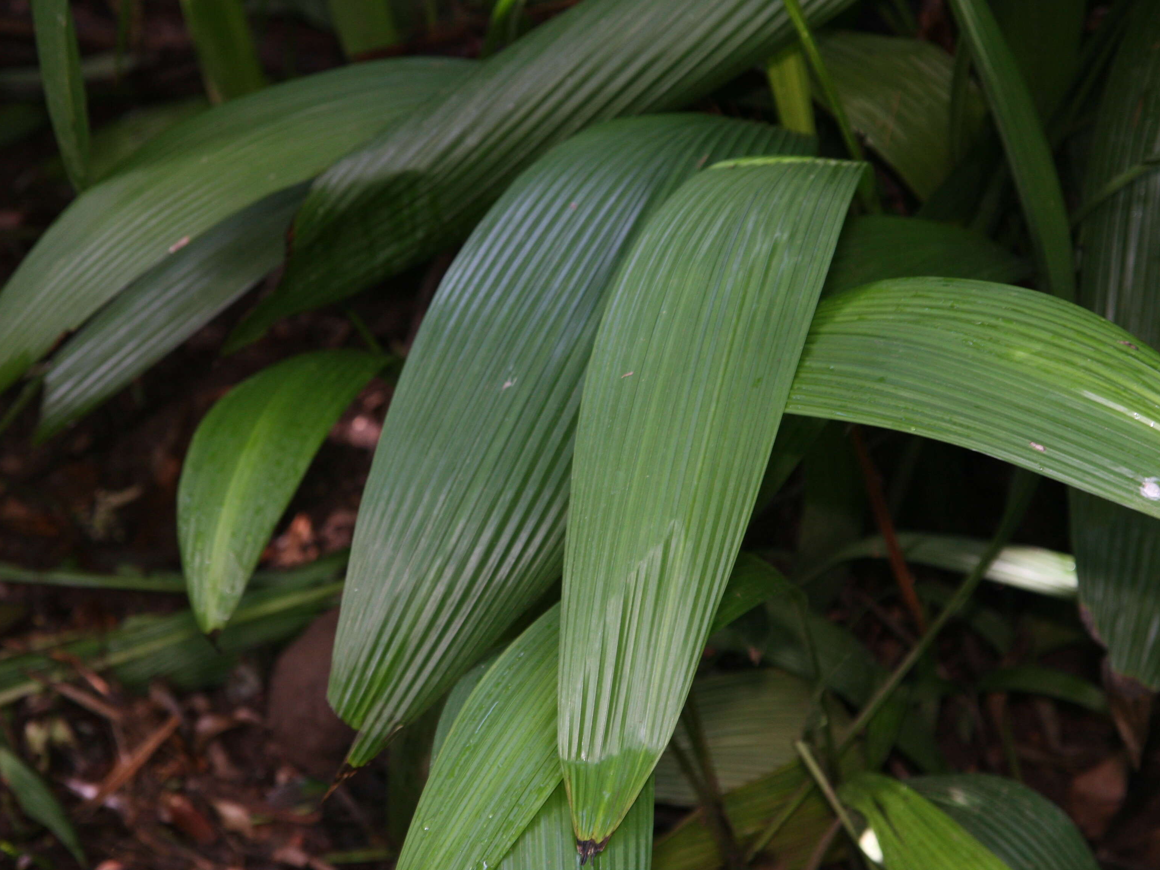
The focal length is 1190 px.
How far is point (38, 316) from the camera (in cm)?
59.1
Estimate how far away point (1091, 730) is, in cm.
73.1
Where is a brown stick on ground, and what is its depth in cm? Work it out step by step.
Position in the image: (887, 529)
Endpoints: (853, 426), (922, 630)
Apparent size = √((922 − 853)² + (630 − 426)²) = 215 px
Physical size ≈ 11.8 cm
Distance from the camera = focal length × physical size ÷ apparent size = 1190 × 11.8 ÷ 215 = 65.3 cm
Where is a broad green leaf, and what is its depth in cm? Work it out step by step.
Position in the image: (692, 478)
Endpoints: (580, 839), (761, 158)
Apparent size = √((761 − 580)² + (839 − 158)²) = 705 px
Physical size ≈ 24.6 cm
Distance from the camera = focal length × physical size ÷ apparent size = 1190 × 24.6 ÷ 705 = 41.5 cm
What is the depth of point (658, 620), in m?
0.390
